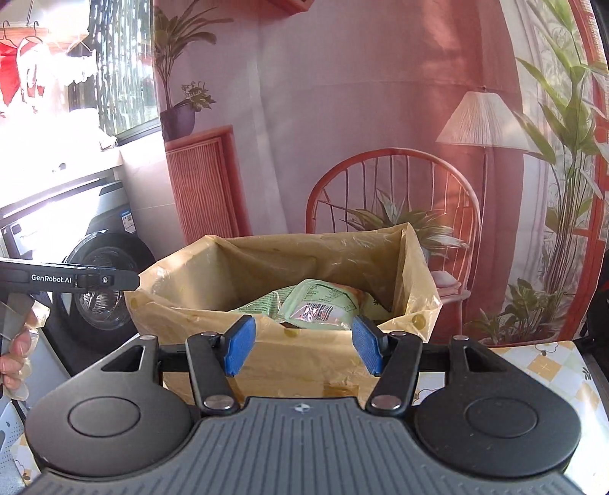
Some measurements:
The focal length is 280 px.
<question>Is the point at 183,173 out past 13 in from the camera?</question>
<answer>Yes</answer>
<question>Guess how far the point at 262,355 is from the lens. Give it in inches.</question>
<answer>Approximately 8.1 in</answer>
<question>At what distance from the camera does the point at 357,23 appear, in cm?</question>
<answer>Approximately 42.8 cm</answer>
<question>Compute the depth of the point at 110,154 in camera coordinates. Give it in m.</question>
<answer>Approximately 0.976 m</answer>
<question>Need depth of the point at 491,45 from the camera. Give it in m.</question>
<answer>Approximately 0.378 m</answer>
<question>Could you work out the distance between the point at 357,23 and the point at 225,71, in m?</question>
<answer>Approximately 0.299 m</answer>
